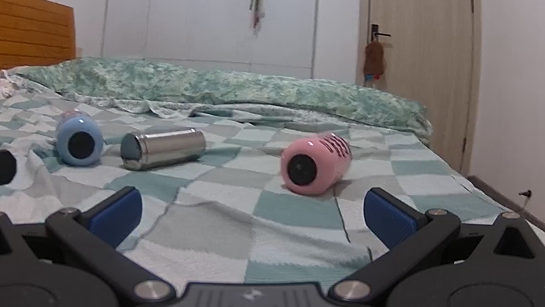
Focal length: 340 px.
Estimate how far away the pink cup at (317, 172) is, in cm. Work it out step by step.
Actual size ~ 7.9 cm
Edge pixels: (311, 137), (322, 193)
Apparent size = sqrt((322 - 311)**2 + (193 - 137)**2) = 57 px
Depth = focal length * actual size / apparent size = 340 * 7.9 / 57 = 47.1 cm
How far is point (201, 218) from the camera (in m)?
0.339
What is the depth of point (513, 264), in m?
0.052
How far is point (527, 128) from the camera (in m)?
1.436
